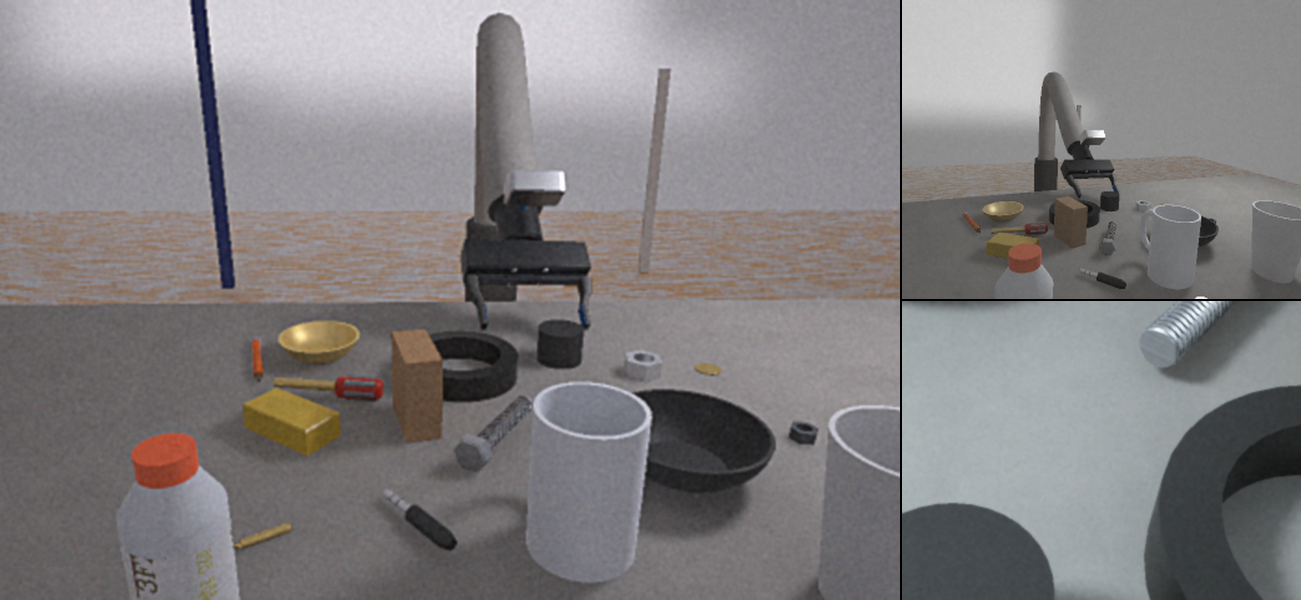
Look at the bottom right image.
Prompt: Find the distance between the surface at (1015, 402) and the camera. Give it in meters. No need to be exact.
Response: about 0.21 meters

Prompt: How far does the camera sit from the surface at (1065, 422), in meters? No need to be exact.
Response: about 0.21 meters

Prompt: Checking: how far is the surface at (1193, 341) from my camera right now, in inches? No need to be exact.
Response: about 9 inches

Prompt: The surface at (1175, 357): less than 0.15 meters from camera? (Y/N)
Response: N

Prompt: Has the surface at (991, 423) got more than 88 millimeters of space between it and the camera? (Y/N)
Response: Y

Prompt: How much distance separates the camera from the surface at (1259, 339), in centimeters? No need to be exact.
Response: about 25 centimeters

